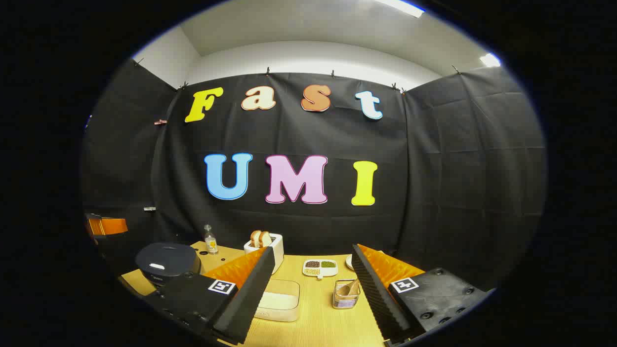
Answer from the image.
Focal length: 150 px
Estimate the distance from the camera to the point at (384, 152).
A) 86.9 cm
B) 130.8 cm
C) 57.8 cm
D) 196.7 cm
A) 86.9 cm

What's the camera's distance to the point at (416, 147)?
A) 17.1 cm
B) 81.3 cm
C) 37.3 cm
B) 81.3 cm

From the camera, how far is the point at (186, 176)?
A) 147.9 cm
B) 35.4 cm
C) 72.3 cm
C) 72.3 cm

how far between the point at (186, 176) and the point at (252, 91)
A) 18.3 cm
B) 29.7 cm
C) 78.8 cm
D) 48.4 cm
C) 78.8 cm

